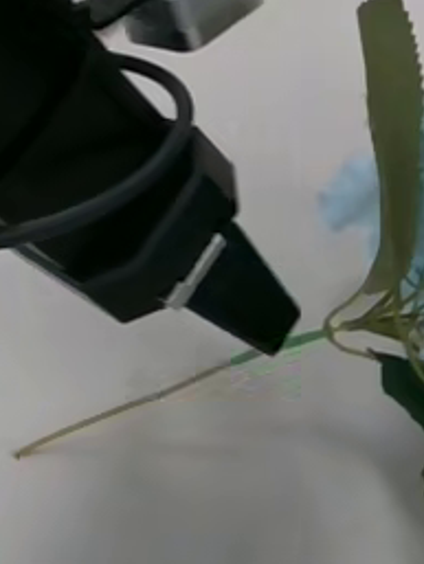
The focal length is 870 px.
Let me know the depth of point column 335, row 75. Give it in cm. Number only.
51.1
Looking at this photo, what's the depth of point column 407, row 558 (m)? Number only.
0.346
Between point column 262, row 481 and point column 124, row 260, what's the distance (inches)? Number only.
6.3
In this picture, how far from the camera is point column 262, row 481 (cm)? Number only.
38.4
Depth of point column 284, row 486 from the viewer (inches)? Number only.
15.0
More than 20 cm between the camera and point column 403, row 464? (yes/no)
yes
